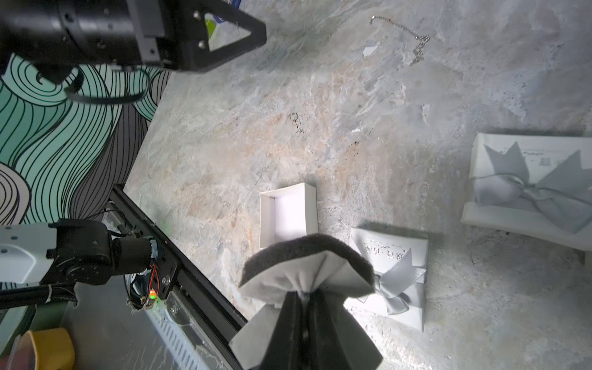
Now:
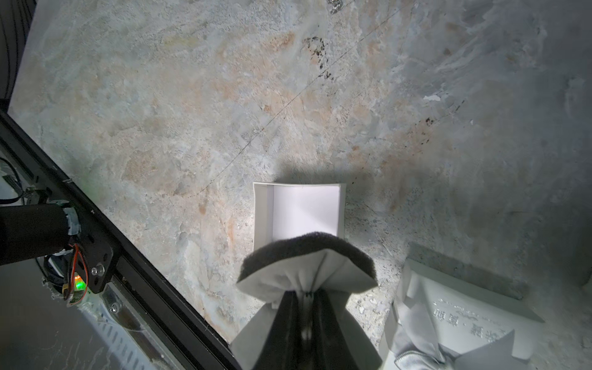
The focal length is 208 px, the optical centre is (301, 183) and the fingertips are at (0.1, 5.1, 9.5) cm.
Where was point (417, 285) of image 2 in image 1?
[356, 236]
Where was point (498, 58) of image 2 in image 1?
[385, 103]
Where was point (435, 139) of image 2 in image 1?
[361, 152]
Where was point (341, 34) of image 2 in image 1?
[306, 108]
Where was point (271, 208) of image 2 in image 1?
[274, 213]
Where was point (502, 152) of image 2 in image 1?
[397, 150]
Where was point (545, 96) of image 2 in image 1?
[412, 116]
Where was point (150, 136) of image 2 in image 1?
[204, 185]
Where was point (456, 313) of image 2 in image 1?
[378, 246]
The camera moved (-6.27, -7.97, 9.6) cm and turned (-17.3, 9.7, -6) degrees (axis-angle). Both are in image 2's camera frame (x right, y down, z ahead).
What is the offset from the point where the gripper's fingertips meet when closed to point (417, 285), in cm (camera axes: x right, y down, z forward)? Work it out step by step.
Match in image 1: (356, 236)
Lens distortion: small
With the camera's turn undone = (356, 236) rotated by (17.3, -9.7, 6) degrees = (316, 175)
Parallax in y = 175 − 285 = -110 px
Pixels from centre = 175 − 183 = -8 px
Depth = (focal length × move down − pixels from centre × move ahead) ÷ parallax = (208 × (-7.97) − (-8) × 9.6) ÷ (-110) = (-1657.76 − (-76.8)) ÷ (-110) = -1580.96 ÷ (-110) = 14.4 cm
Right of the camera ≈ 8.0 cm
Down from the camera ≈ 6.6 cm
Offset = (right, down, depth) − fingertips = (8.0, 6.6, 14.4) − (0.1, 5.1, 9.5) = (7.9, 1.5, 4.9) cm
Between the fingers? no
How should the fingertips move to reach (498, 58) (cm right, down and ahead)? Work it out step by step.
Match in image 1: (385, 103)
Lens distortion: small
With the camera's turn undone = (385, 103) rotated by (17.3, -9.7, 6) degrees = (369, 36)
Parallax in x = 369 − 498 = -129 px
Pixels from centre = 369 − 301 = 68 px
Depth = (focal length × move right − pixels from centre × move ahead) ÷ parallax = (208 × (-6.27) − 68 × 9.6) ÷ (-129) = (-1304.16 − 652.8) ÷ (-129) = -1956.96 ÷ (-129) = 15.2 cm
Right of the camera ≈ 14.5 cm
Down from the camera ≈ -8.6 cm
Offset = (right, down, depth) − fingertips = (14.5, -8.6, 15.2) − (0.1, 5.1, 9.5) = (14.4, -13.7, 5.7) cm
Between the fingers? no
